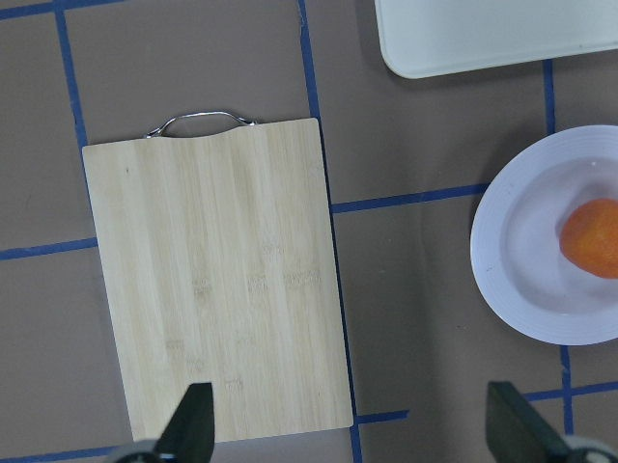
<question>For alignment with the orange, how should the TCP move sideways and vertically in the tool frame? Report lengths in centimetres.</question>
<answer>Approximately 25.6 cm to the right and 2.4 cm up.</answer>
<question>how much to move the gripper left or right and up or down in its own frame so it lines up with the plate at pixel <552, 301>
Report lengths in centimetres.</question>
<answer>The in-plane displacement from the gripper axis to the plate at pixel <552, 301> amounts to 23.5 cm to the right and 4.7 cm down.</answer>
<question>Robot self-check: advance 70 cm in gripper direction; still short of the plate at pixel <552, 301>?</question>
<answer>No</answer>
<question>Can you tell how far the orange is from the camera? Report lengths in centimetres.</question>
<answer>That's 43.5 cm.</answer>
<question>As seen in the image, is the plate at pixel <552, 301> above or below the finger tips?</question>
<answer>The plate at pixel <552, 301> appears above the finger tips in the image.</answer>
